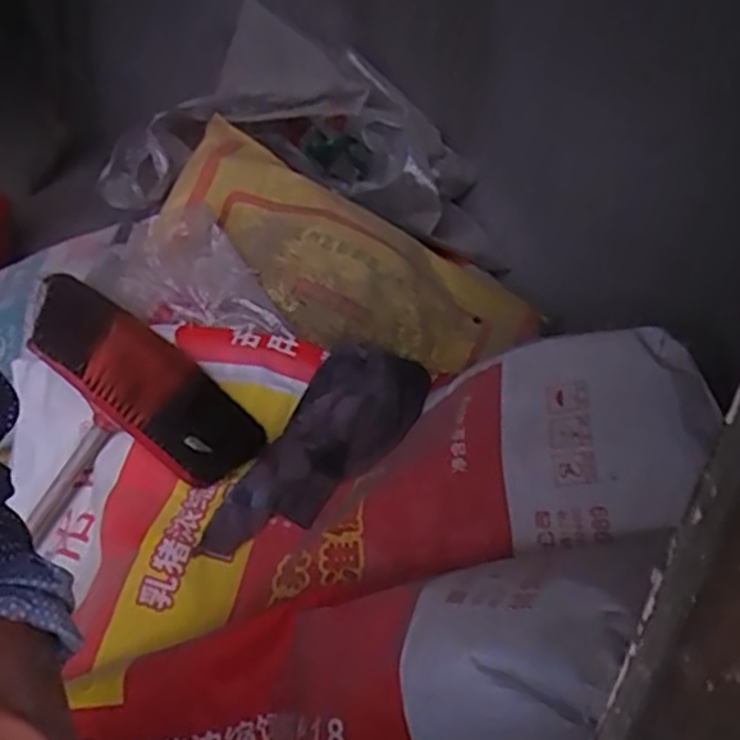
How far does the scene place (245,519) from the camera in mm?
879

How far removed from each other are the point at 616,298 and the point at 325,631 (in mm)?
676

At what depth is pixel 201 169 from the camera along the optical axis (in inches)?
39.06

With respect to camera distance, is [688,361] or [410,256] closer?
[688,361]

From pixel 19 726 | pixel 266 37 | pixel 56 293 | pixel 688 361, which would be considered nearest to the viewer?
pixel 19 726

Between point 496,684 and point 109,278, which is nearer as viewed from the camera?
point 496,684

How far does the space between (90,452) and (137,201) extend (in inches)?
15.84

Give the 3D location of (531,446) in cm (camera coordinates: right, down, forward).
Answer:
(16.3, 7.7, 77.9)

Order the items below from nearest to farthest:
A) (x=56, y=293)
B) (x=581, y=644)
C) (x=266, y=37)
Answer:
(x=581, y=644), (x=56, y=293), (x=266, y=37)

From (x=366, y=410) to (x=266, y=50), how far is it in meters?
0.593

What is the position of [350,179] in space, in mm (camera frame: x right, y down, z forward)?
(-29, -279, 1135)

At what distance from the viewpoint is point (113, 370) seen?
894mm

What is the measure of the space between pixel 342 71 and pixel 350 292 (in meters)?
0.367

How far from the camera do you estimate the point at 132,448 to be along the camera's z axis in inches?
35.95

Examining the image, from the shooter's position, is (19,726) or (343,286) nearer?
(19,726)

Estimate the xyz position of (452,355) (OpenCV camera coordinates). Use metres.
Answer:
(0.101, -0.018, 0.946)

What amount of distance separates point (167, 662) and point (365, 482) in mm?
279

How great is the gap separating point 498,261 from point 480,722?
0.768 meters

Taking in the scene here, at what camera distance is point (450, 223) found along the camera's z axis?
1.210 m

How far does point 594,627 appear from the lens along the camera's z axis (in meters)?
0.547

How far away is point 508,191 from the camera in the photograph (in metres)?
1.103

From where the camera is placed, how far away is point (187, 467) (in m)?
0.864

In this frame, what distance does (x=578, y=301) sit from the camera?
1165mm
